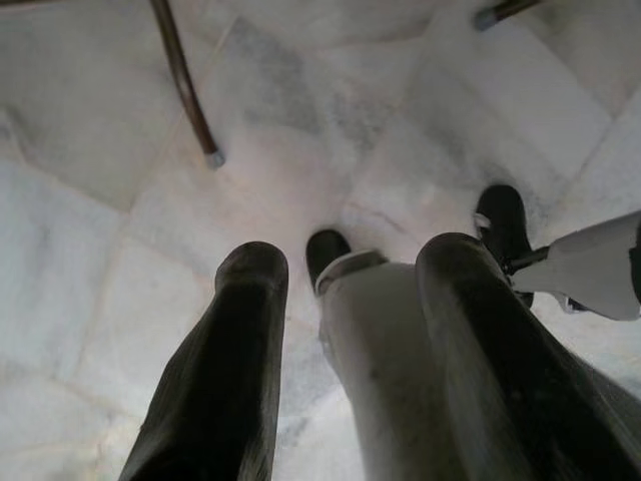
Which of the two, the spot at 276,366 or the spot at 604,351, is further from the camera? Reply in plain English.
The spot at 604,351 is further away.
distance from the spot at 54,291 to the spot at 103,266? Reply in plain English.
Looks like 3.2 inches.
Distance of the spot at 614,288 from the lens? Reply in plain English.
Maybe 13.0 inches.
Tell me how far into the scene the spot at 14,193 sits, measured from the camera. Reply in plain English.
The spot at 14,193 sits about 22.5 inches away.
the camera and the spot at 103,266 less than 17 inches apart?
no
